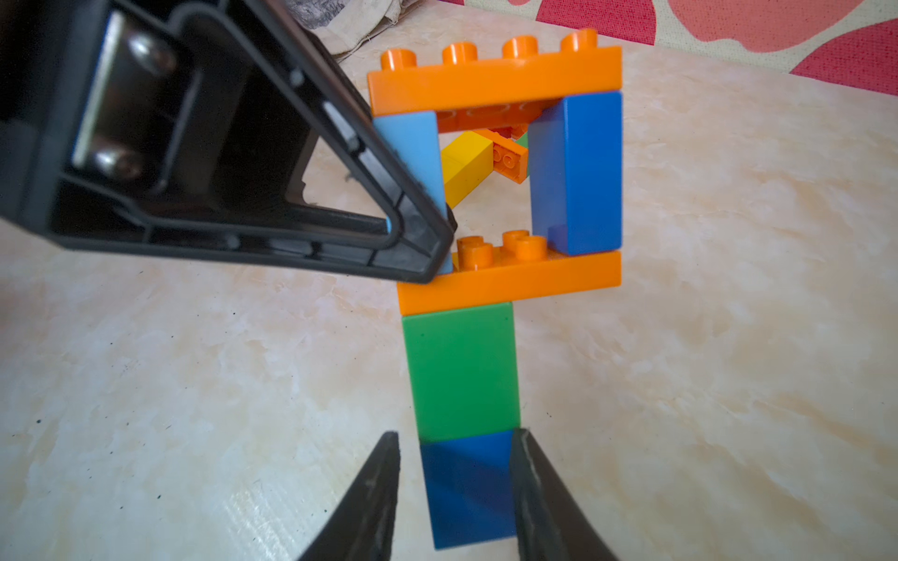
For the fingertips to meet the green brick at x=459, y=343, what sideways, vertical and forward/back shift is required? [m]
Right 0.002 m, up 0.035 m and forward 0.003 m.
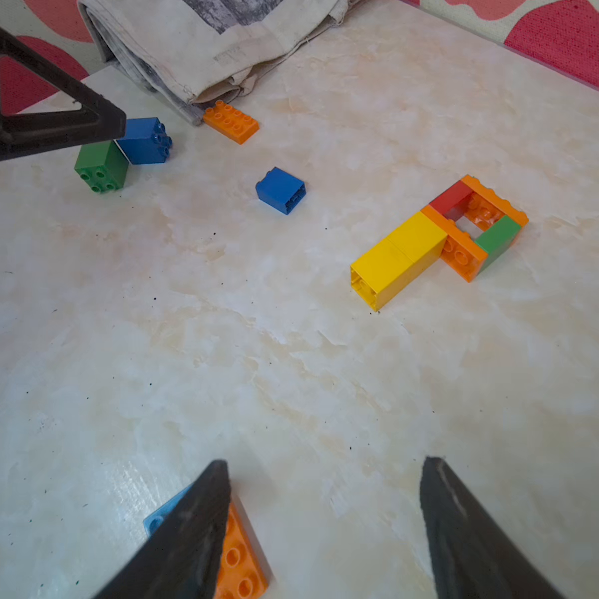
For the fingertips to meet the green brick at x=101, y=165, what sideways, vertical and forward/back shift is required? [m]
Left 0.226 m, up 0.041 m and forward 0.291 m.
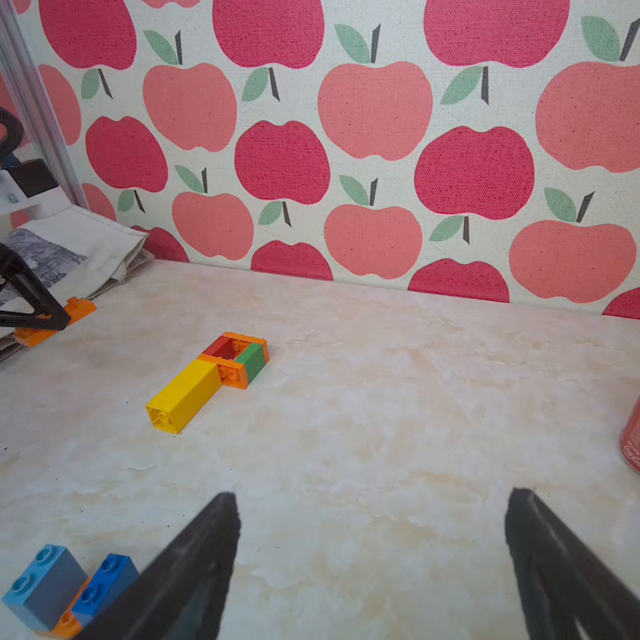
For the fingertips to meet the blue brick at x=116, y=574, what sideways, vertical and forward/back shift is required? [m]
Left 0.169 m, down 0.164 m and forward 0.075 m.
